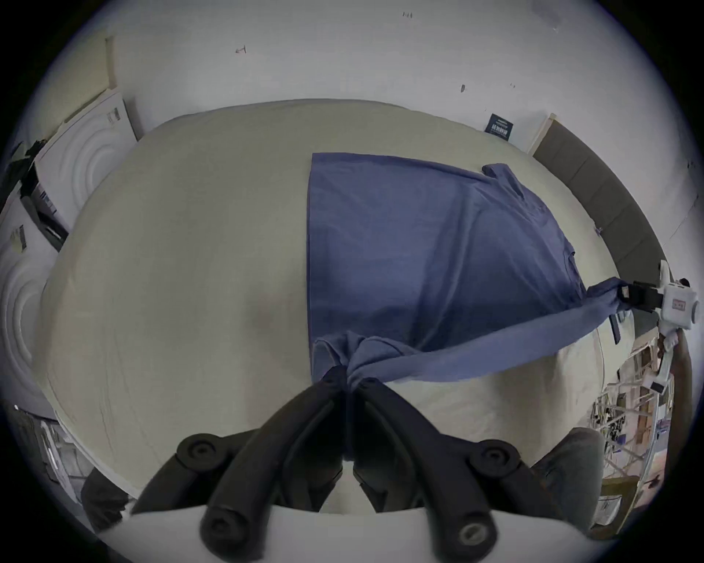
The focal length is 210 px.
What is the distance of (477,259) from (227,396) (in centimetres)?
35.8

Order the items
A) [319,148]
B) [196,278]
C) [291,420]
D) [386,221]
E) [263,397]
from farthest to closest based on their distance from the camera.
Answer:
1. [319,148]
2. [386,221]
3. [196,278]
4. [263,397]
5. [291,420]

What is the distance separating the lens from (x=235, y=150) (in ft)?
1.165

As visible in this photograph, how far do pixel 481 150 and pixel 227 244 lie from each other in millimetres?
804

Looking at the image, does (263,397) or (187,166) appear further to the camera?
(187,166)

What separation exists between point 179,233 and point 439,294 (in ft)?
1.239

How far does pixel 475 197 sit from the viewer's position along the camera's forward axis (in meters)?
0.331

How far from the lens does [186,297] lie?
0.198 meters

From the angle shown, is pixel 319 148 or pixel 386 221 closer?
pixel 386 221

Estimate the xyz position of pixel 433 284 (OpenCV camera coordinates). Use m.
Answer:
(0.099, 0.003, 0.242)

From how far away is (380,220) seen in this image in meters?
0.281

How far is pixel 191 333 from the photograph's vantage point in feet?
0.593

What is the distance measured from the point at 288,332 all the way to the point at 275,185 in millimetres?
239

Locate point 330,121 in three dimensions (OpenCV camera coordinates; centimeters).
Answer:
(-6.1, -45.6, 47.3)

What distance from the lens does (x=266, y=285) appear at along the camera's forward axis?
21.8cm

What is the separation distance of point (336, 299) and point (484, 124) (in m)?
1.224

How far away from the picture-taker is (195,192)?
11.03 inches

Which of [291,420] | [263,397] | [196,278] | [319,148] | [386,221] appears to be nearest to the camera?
[291,420]

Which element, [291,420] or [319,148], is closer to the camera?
[291,420]

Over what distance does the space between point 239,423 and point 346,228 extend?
257mm

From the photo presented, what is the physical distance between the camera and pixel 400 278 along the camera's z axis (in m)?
0.241

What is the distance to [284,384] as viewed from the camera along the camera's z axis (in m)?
0.174

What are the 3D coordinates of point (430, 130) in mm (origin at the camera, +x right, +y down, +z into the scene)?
(260, -508, 544)
